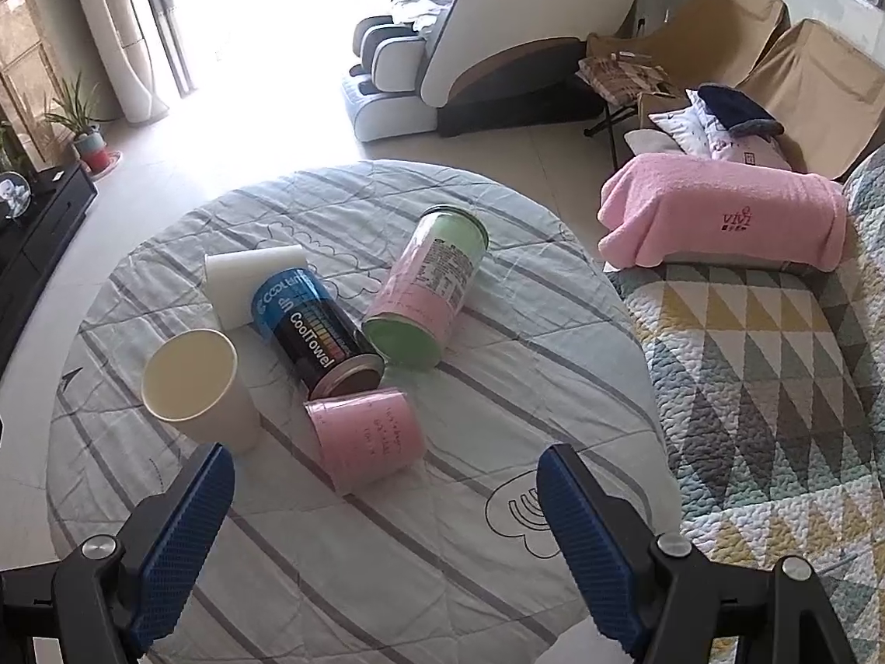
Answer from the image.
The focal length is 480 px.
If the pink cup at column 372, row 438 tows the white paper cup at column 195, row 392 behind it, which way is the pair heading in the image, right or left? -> right
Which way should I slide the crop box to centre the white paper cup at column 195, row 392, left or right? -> left
